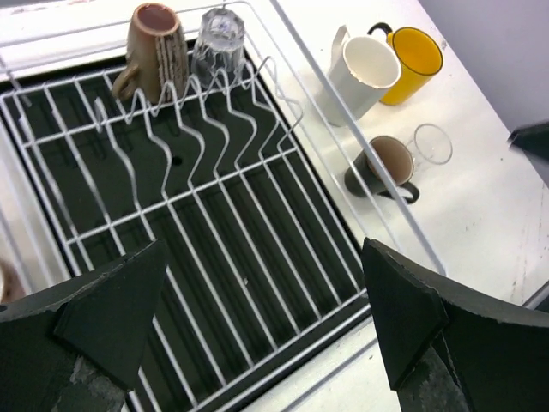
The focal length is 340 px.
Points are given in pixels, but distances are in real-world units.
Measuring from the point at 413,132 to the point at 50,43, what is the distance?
543 millimetres

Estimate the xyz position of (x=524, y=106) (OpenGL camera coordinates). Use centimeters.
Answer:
(47.6, 20.0, -64.3)

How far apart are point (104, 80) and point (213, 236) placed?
22.7 centimetres

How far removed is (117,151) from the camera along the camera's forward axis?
369 mm

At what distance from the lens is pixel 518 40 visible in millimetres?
613

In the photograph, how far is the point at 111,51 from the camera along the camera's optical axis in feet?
1.471

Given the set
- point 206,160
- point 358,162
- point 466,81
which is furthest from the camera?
point 466,81

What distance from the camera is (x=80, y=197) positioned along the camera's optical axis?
347 millimetres

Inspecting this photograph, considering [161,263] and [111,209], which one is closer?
[161,263]

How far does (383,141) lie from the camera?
0.435m

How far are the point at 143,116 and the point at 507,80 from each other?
676 millimetres

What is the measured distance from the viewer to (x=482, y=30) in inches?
25.72

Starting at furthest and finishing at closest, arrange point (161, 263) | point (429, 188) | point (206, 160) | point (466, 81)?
point (466, 81)
point (429, 188)
point (206, 160)
point (161, 263)

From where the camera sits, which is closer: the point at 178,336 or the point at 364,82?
the point at 178,336

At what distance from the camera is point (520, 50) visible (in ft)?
2.018

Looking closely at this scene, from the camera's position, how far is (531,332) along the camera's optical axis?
57 mm

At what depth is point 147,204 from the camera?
13.93 inches

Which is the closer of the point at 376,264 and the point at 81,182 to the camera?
the point at 376,264

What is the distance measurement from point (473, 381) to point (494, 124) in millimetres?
699

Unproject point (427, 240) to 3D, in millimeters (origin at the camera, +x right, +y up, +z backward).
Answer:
(141, -31, -318)

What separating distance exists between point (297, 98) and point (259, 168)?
165 mm

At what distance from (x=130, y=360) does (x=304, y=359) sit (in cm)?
27.8

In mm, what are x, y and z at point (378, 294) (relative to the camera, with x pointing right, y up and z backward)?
(38, -33, -127)
